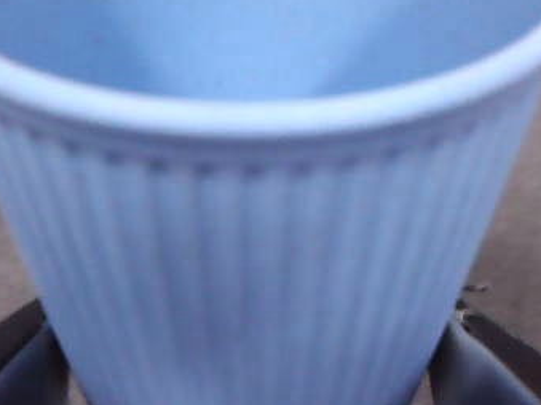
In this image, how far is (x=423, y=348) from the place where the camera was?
9.5 cm

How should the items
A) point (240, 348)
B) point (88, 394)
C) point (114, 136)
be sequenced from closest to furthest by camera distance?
point (114, 136) → point (240, 348) → point (88, 394)

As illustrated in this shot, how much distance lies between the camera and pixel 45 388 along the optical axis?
0.112 m

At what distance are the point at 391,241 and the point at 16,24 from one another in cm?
5.8

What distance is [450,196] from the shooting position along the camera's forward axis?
0.226 ft

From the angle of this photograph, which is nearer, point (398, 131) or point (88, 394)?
point (398, 131)

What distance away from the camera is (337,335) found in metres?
0.078

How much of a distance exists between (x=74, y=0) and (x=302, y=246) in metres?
0.060

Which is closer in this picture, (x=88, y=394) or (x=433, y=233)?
(x=433, y=233)

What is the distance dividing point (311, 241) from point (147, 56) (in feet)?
0.207

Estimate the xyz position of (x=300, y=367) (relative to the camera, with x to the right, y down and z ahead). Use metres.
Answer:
(0.003, 0.018, 0.081)

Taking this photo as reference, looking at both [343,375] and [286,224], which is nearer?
[286,224]

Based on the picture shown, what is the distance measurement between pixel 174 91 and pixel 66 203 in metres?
0.059

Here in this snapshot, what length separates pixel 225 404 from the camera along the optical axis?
0.282ft

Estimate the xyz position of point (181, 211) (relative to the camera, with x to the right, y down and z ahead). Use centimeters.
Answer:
(-0.8, 0.1, 6.2)

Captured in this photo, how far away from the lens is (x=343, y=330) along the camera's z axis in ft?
0.255

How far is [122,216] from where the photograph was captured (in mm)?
64

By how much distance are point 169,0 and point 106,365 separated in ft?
0.190

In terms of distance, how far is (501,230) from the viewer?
25.9 cm

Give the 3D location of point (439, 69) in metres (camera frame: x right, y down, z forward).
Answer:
(0.024, -0.019, 0.103)

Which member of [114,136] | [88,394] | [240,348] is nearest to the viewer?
[114,136]

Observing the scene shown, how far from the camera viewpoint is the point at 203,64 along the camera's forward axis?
12.1 cm

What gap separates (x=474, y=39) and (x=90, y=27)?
0.056 meters
